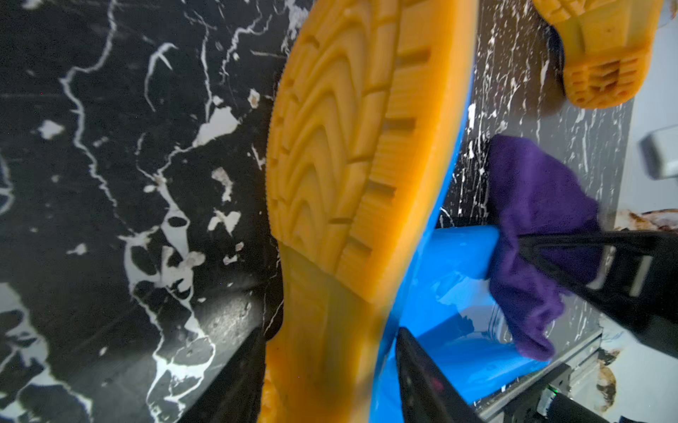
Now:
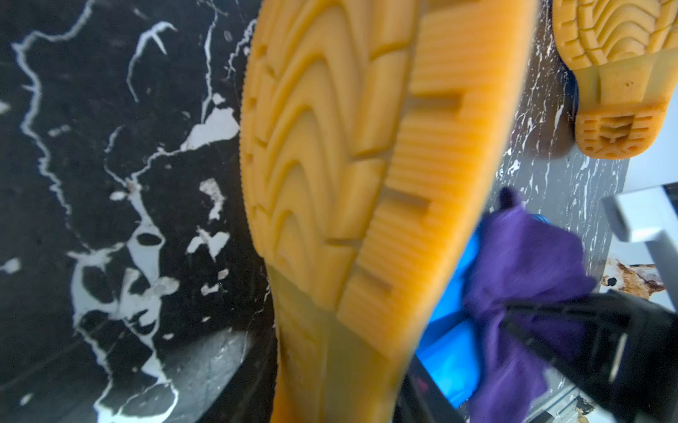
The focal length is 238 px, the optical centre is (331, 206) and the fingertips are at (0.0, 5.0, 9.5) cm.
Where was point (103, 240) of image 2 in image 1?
[143, 225]
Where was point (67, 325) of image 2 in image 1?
[125, 293]
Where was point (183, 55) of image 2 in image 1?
[185, 68]
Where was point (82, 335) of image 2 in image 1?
[137, 300]
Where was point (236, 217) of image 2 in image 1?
[244, 198]
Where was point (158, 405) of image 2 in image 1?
[200, 356]
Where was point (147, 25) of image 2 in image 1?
[154, 48]
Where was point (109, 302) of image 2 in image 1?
[154, 274]
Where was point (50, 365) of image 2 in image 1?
[117, 324]
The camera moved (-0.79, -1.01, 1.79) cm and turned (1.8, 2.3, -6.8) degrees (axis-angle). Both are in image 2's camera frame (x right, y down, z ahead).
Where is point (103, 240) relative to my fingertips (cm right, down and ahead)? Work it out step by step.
Same point in image 1: (143, 225)
Lens distortion: small
With the camera's turn undone = (143, 225) rotated by (-1.8, -2.3, 6.8) degrees = (125, 209)
Parallax in y = 209 - 240 = -31 px
Pixels from centre = 209 - 206 = 3 px
Depth = (focal length * move down - pixels from centre * move ahead) / parallax = (238 * (-1.01) - 3 * 1.79) / (-31) = (-240.38 - 5.37) / (-31) = -245.75 / (-31) = 7.9 cm
Right of the camera = (x - centre x) * depth / focal length = (103 - 331) * 7.9 / 238 = -7.6 cm
Down from the camera = (y - centre y) * depth / focal length = (240 - 206) * 7.9 / 238 = 1.1 cm
Offset = (right, down, depth) - fingertips = (-7.6, 1.1, 7.9) - (0.0, 5.0, 9.5) = (-7.6, -3.9, -1.6) cm
Is that point where the fingertips would close? no
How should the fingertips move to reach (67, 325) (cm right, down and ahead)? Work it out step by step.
Same point in image 1: (125, 293)
Lens distortion: small
With the camera's turn undone = (125, 293) rotated by (-1.8, -2.3, 6.8) degrees = (95, 278)
Parallax in y = 278 - 325 = -47 px
Pixels from centre = 278 - 206 = 72 px
Depth = (focal length * move down - pixels from centre * move ahead) / parallax = (238 * (-1.01) - 72 * 1.79) / (-47) = (-240.38 - 128.88) / (-47) = -369.26 / (-47) = 7.9 cm
Right of the camera ~ -8.8 cm
Down from the camera ~ 3.7 cm
Offset = (right, down, depth) - fingertips = (-8.8, 3.7, 7.9) - (0.0, 5.0, 9.5) = (-8.8, -1.3, -1.6) cm
Is that point where the fingertips would close? no
